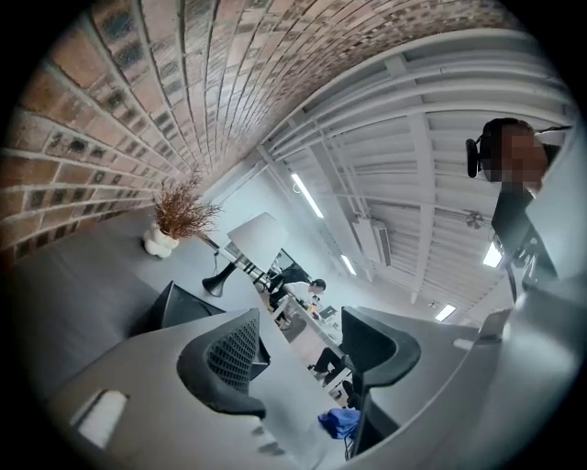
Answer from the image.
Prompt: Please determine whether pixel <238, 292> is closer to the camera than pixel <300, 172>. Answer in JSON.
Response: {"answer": true}

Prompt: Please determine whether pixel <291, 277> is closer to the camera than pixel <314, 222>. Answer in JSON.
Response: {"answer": true}

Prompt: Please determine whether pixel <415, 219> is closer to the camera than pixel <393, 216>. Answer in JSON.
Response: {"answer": true}

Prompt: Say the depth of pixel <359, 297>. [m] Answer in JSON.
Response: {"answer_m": 4.1}

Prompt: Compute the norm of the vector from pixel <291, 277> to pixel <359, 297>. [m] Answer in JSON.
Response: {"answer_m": 3.0}

